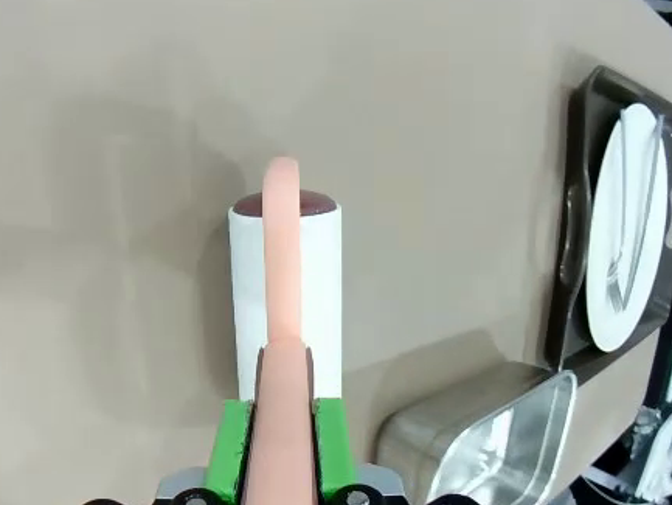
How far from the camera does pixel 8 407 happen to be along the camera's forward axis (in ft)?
0.617

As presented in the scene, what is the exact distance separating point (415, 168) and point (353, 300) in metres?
0.084

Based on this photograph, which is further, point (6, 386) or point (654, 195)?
point (654, 195)

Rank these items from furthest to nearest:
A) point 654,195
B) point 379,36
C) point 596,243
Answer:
1. point 654,195
2. point 596,243
3. point 379,36

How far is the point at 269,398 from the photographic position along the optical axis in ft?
0.468

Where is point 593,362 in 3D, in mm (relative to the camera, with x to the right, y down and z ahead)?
(268, 109, 534)

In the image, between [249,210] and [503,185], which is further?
[503,185]

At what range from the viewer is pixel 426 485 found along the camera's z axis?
297mm

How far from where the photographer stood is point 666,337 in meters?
1.611

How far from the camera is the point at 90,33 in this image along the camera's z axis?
0.189 metres

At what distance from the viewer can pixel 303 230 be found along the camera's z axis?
0.190 meters

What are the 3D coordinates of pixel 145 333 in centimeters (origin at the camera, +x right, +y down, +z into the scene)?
(-8.0, 3.4, 22.5)

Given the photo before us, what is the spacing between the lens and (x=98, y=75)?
0.194 metres

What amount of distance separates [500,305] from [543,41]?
20.8cm

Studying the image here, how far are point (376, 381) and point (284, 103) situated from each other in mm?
171

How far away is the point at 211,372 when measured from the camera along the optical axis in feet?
0.822

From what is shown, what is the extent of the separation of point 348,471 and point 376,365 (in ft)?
0.698
